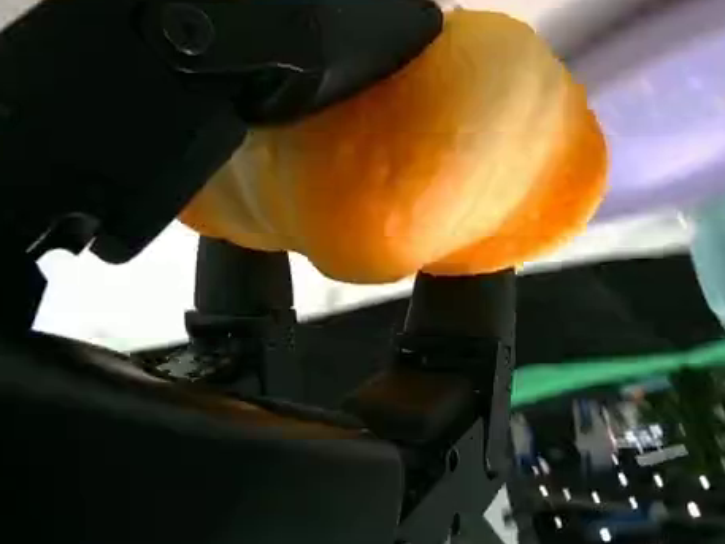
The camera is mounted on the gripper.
Q: I want the one farther from the camera, point [621, 146] or point [675, 245]. Reply in plain English.
A: Comparing point [675, 245] and point [621, 146], the more distant object is point [675, 245].
Q: Check which of point [698, 470] and point [640, 5] is farther from the camera. Reply in plain English.
A: Out of point [698, 470] and point [640, 5], the one further from the camera is point [698, 470].
Q: How distant is point [640, 5] from point [621, 146] in cm? Reply in plain English.
A: The distance from point [621, 146] to point [640, 5] is 10.5 cm.
Q: Work out how far point [657, 186] is from the camera's viewpoint. Use cm. Reply in plain English.
A: Along the camera's viewing axis, point [657, 186] is 33.3 cm out.
Q: Could you estimate how far point [676, 414] is from the camera in cm? Reply in plain English.
A: Seen from the camera, point [676, 414] lies at a depth of 392.0 cm.
Q: Next, the distance between point [657, 186] and point [698, 470]. Use cm. Reply in plain English.
A: The vector from point [657, 186] to point [698, 470] has a length of 430.9 cm.
Q: Estimate how far from the lens point [624, 321] is. Use cm. Reply in plain English.
A: The z-distance from the camera to point [624, 321] is 88.5 cm.
